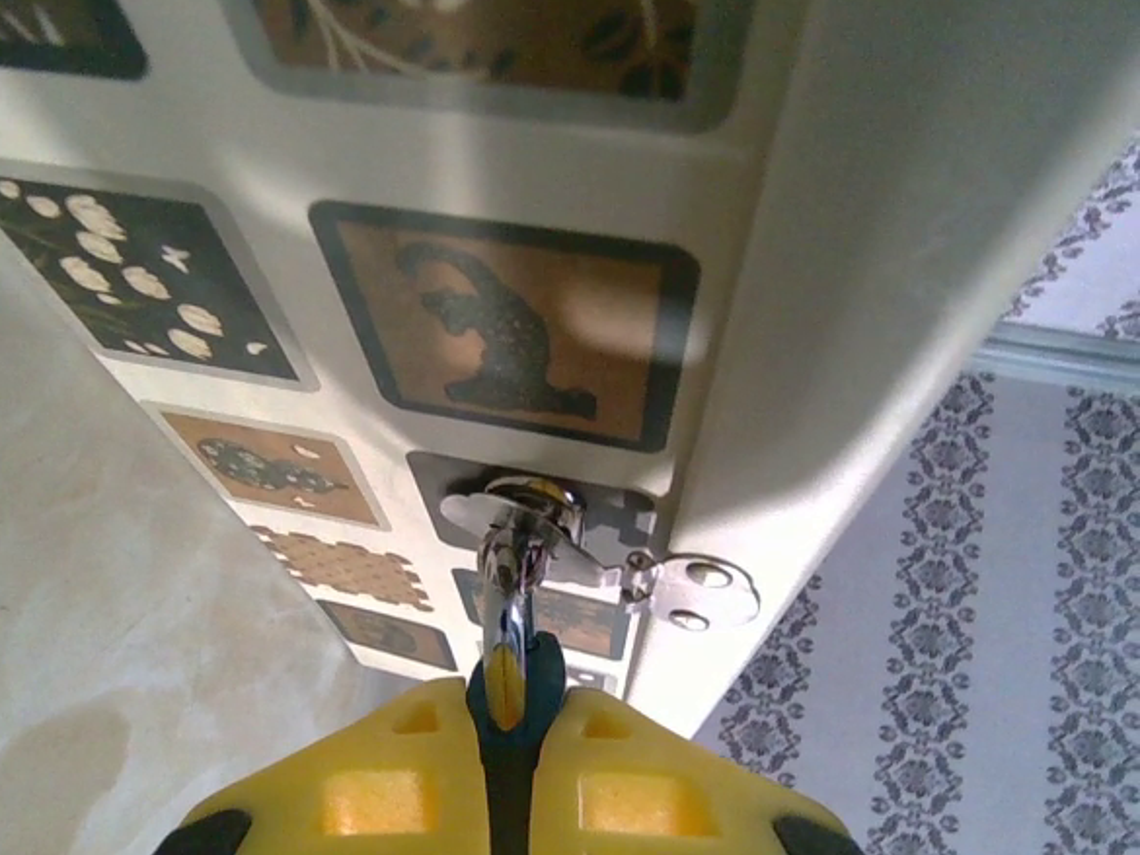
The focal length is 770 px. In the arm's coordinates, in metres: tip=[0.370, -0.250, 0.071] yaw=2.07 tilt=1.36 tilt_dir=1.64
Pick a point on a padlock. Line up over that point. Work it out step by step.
Padlock: pixel (519, 505)
Where the gripper would land: (109, 632)
Error right in the picture ≈ 0.017 m
Error up in the picture ≈ 0.024 m
Picture right, in the arm's axes = (cos(yaw), sin(yaw)) = (cos(2.07), sin(2.07)) = (-0.479, 0.878)
Picture up, in the arm's axes = (-sin(yaw), cos(yaw)) = (-0.878, -0.479)
Move = error right × picture right + error up × picture up = 0.017 × (-0.479, 0.878) + 0.024 × (-0.878, -0.479) = (-0.029, 0.003) m
Goal = tip + move = (0.370, -0.250) + (-0.029, 0.003) = (0.341, -0.247) m
Distance to move = √((-0.029)² + 0.003²) = 0.029 m
Already lined up (within 0.02 m)? 0.029 ≥ 0.02, so no
